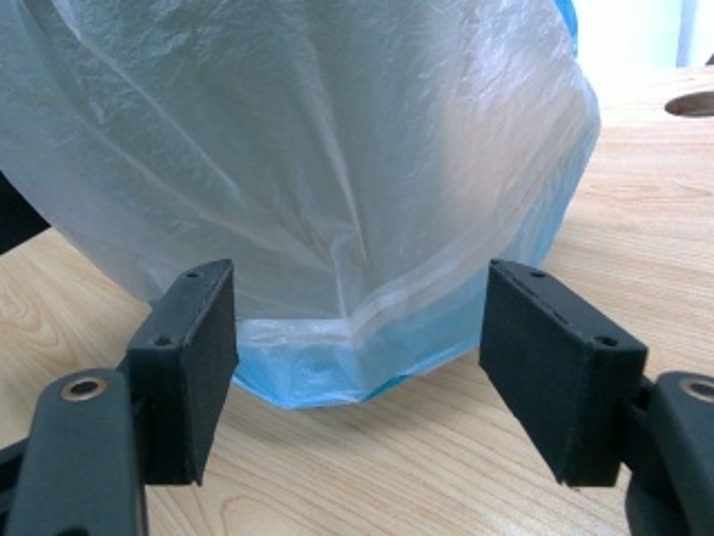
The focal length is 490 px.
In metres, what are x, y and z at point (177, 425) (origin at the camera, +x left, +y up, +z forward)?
(0.027, -0.024, 0.071)

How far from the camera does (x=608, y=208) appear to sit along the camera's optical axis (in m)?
0.300

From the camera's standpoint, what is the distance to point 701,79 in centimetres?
41.8

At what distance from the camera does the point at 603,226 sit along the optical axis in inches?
11.25

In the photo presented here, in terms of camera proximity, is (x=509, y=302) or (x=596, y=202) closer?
(x=509, y=302)

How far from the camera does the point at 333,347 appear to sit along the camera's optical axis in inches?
7.47

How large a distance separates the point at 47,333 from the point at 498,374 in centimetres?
35.5

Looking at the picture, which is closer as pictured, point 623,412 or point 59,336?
point 623,412

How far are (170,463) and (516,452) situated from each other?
151 millimetres

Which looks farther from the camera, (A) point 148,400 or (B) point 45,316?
(B) point 45,316

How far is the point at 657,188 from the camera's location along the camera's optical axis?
30.4 cm

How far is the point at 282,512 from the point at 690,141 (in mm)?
343

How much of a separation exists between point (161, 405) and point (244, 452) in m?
0.160

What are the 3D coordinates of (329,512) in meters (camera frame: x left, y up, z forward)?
(0.011, -0.093, 0.184)

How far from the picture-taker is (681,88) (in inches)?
16.29

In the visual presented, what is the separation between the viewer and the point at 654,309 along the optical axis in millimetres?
228

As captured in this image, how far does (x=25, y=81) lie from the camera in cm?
13.9
